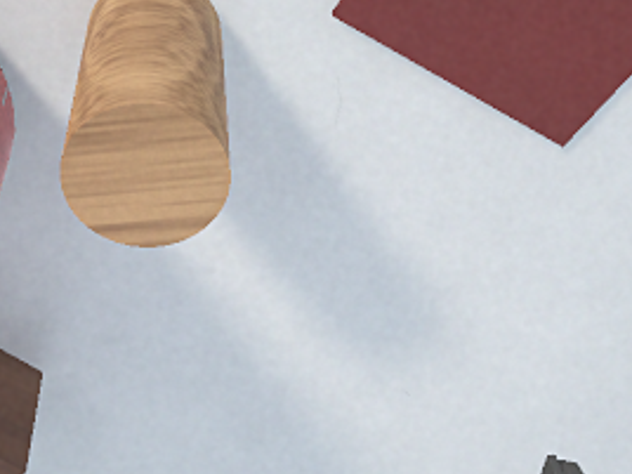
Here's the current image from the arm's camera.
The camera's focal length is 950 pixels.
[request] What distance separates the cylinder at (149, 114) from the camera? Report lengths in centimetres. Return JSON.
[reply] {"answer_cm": 17.9}
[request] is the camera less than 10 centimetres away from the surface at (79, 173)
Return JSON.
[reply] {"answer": false}
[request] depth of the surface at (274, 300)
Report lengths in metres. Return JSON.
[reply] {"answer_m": 0.297}
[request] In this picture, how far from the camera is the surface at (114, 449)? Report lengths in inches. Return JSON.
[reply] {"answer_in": 13.0}
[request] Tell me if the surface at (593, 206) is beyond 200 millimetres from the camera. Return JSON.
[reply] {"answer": true}
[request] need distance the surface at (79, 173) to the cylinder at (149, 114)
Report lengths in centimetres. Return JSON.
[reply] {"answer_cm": 2.0}
